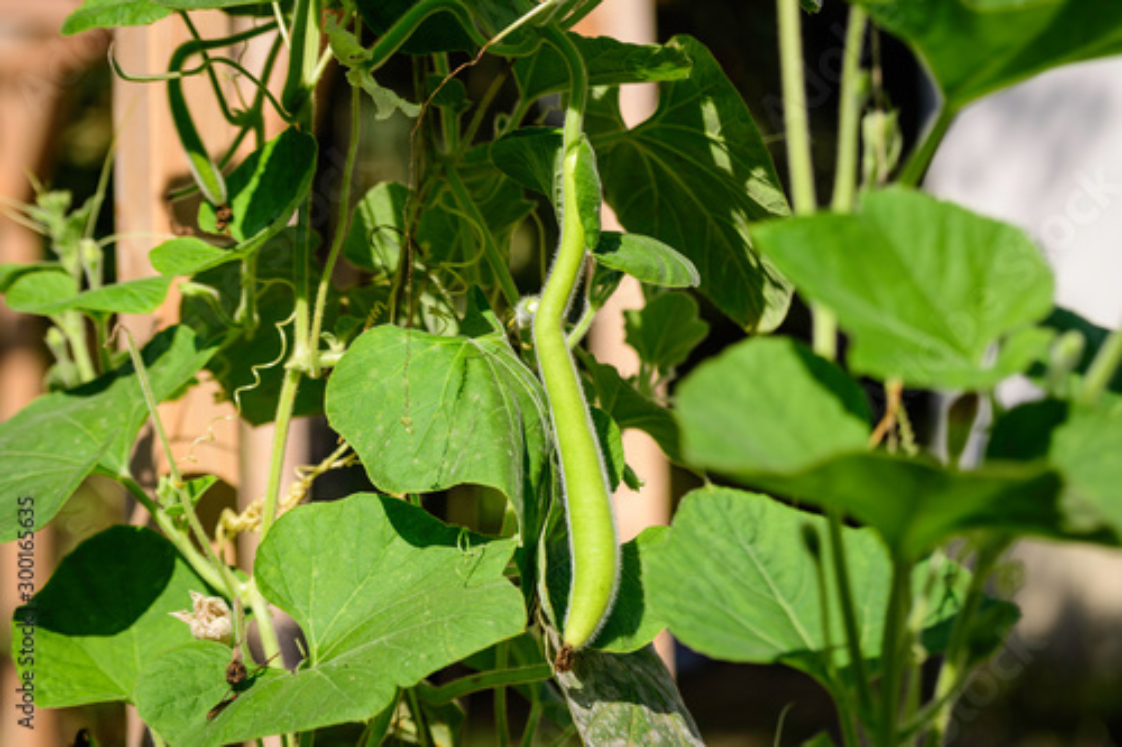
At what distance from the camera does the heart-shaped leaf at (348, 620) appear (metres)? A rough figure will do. The camera is 0.99 m from the heart-shaped leaf at (348, 620).
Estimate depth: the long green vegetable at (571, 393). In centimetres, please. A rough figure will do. That's 85 cm.
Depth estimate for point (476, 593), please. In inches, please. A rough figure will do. About 37 in.
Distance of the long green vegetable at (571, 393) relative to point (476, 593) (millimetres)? ~162 mm
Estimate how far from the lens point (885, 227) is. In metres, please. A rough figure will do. Maybe 0.65 m.
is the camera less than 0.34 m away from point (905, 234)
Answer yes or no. No
